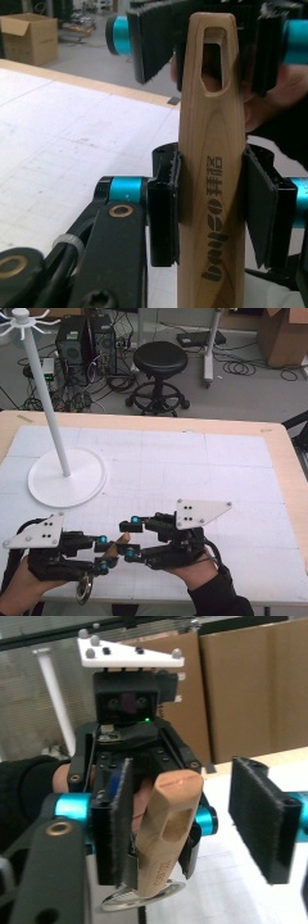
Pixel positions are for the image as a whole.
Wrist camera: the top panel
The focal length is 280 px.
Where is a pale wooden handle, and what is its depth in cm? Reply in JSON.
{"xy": [209, 186], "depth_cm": 8.5}
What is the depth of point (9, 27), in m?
2.237
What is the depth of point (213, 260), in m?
0.084
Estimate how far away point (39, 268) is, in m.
0.055
